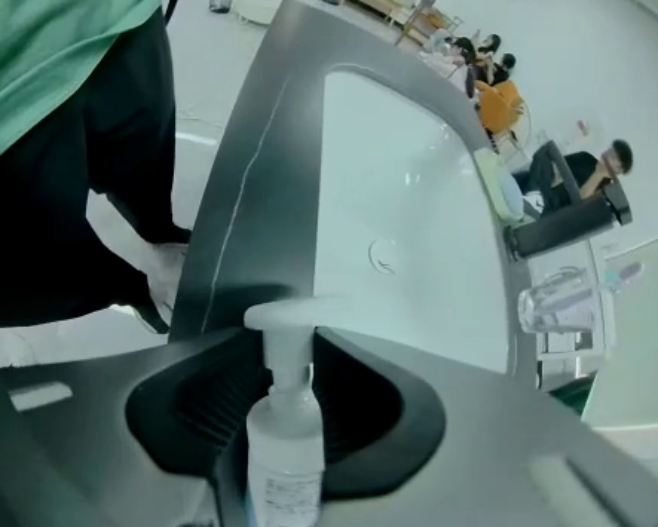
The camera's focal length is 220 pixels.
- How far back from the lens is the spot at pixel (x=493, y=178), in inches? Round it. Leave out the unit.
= 12
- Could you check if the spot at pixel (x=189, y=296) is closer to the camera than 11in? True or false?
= true
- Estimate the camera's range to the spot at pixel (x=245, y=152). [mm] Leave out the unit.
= 147
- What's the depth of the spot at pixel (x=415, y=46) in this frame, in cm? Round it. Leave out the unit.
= 242
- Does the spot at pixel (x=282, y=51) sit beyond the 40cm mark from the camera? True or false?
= false
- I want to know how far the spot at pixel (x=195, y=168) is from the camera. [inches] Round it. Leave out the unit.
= 34
